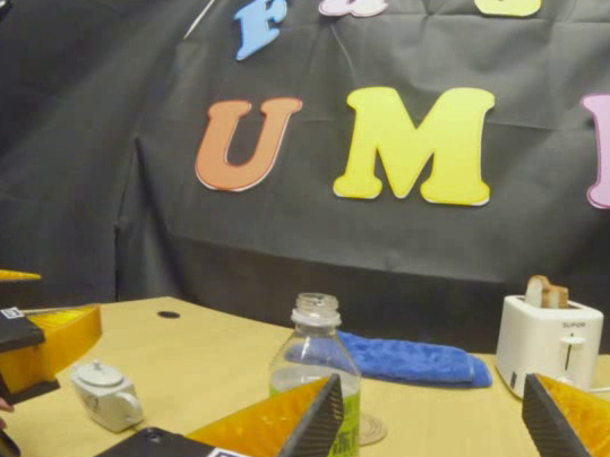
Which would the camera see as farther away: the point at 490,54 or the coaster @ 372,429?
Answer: The point at 490,54, it's more distant.
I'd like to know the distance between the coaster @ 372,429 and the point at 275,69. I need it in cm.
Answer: Somewhere around 113.3 cm.
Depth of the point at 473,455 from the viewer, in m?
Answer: It's about 0.287 m away.
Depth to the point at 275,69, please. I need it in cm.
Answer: Close to 109.0 cm.
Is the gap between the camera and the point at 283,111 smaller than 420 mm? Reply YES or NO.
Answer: NO
